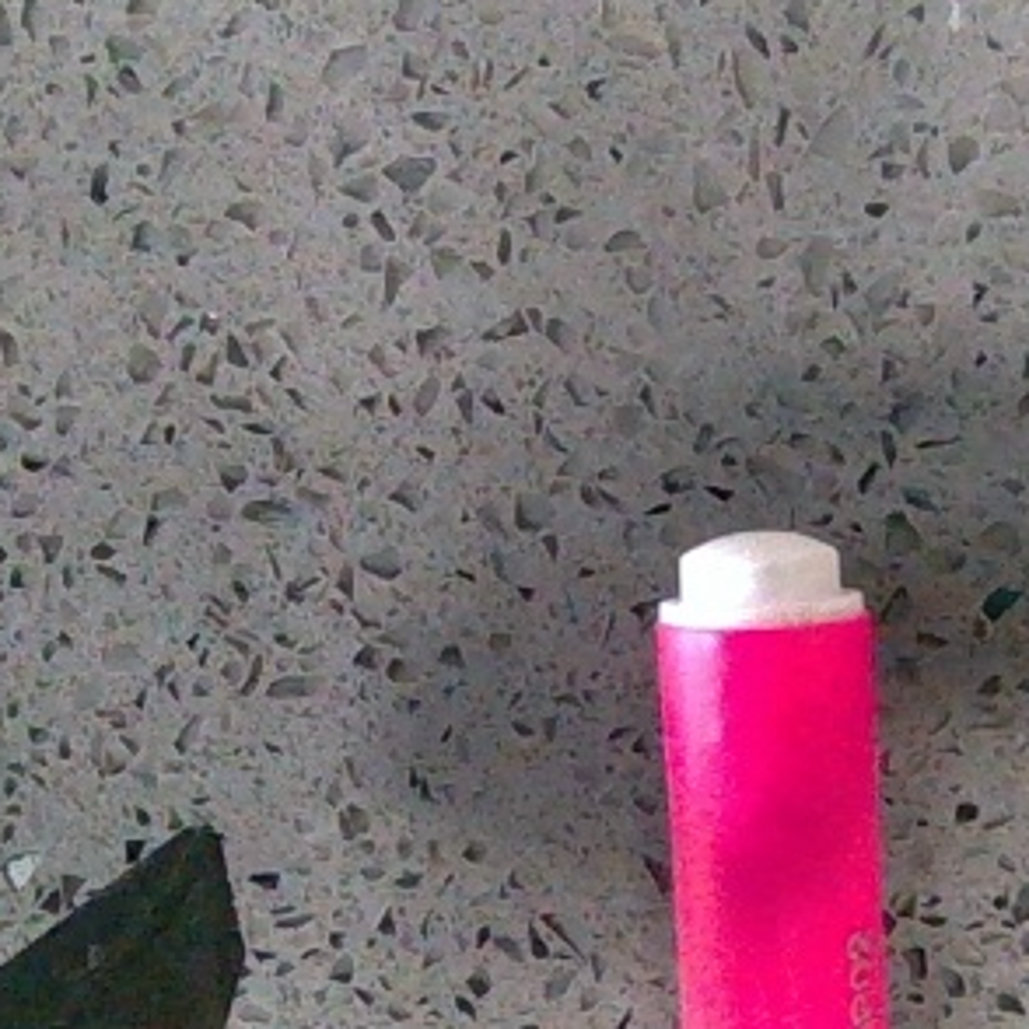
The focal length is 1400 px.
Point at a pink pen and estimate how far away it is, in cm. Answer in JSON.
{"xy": [782, 967], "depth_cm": 9.8}
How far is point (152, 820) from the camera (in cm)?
11.8
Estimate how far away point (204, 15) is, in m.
0.115
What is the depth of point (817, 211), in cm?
10.7
